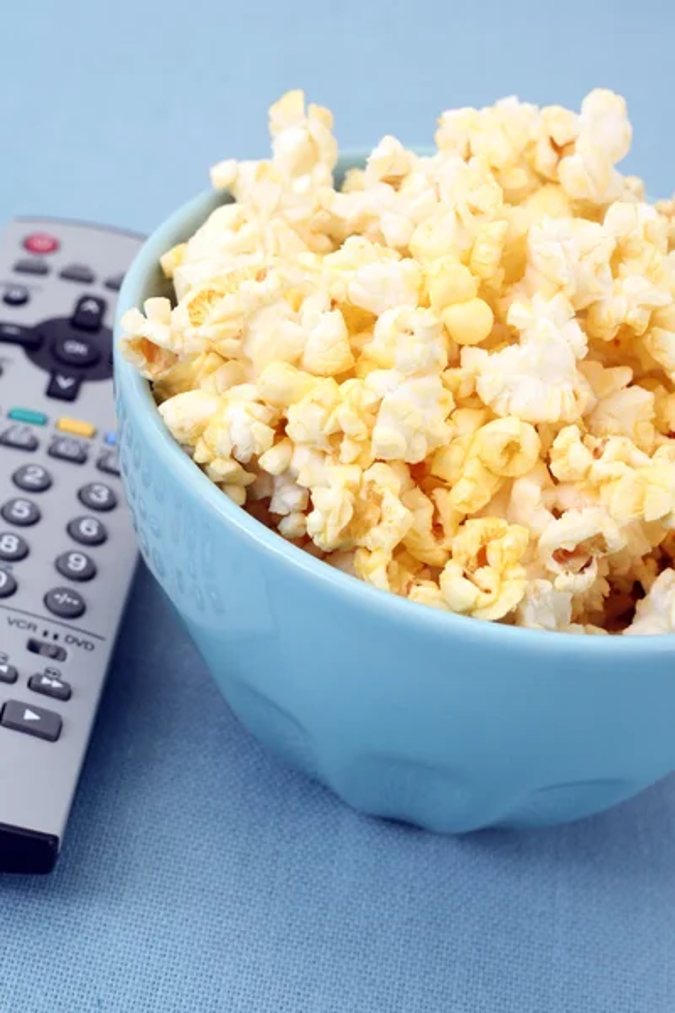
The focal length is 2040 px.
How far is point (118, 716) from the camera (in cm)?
52.6
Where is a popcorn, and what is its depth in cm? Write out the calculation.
Position in the image: (535, 365)
Edges: (518, 417), (561, 296)
Size in pixels = sqrt((561 - 518)^2 + (417 - 296)^2) = 128 px
Physical size ≈ 2.8 cm
Distance = focal length * physical size / size in pixels = 2040 * 2.8 / 128 = 44.6 cm
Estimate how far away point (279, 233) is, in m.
0.475
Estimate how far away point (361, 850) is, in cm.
50.6
